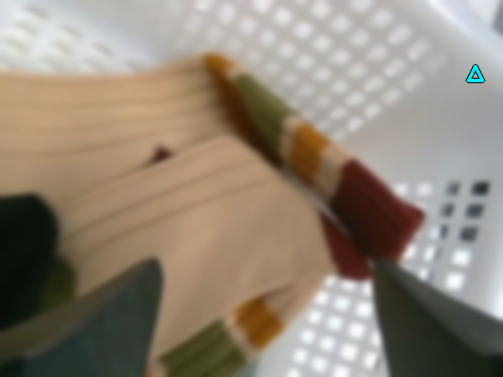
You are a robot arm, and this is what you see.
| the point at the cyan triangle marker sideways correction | right 94 mm |
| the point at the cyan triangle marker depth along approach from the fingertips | 84 mm |
